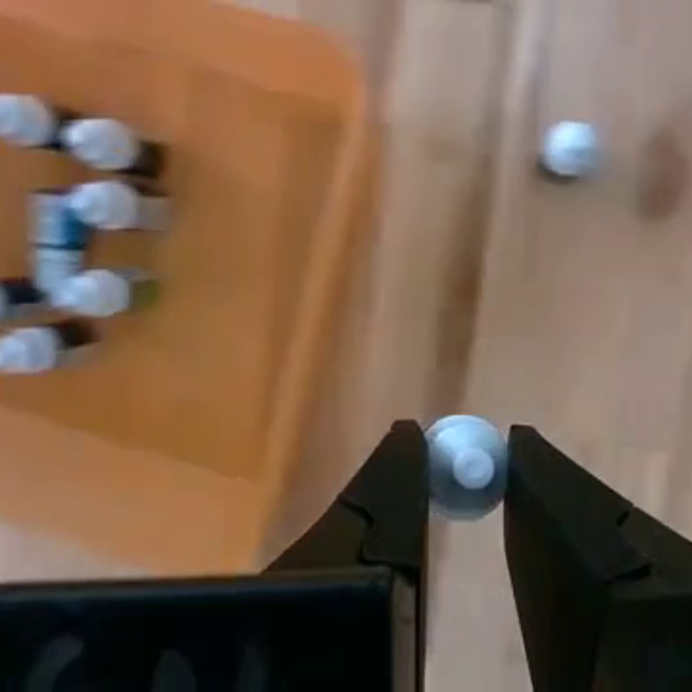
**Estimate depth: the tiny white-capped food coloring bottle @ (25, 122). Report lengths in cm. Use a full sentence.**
In camera coordinates, the tiny white-capped food coloring bottle @ (25, 122) has a depth of 22.0 cm.

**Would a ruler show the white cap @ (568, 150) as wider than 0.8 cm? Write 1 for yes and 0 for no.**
1

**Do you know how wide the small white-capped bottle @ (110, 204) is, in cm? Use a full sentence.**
The estimated width of the small white-capped bottle @ (110, 204) is 1.7 cm.

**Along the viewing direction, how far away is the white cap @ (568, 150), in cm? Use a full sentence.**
The white cap @ (568, 150) lies at roughly 21.0 cm from the camera.

